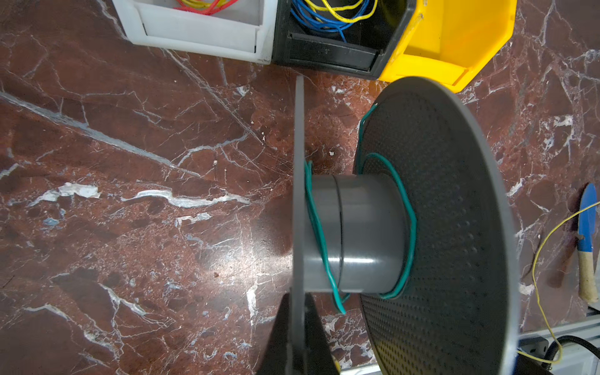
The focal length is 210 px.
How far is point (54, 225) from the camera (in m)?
0.202
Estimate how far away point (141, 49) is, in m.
0.204
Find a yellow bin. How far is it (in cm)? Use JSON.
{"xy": [457, 33], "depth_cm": 26.5}
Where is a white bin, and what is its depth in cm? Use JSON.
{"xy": [234, 34], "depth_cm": 18.8}
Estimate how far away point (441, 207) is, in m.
0.097
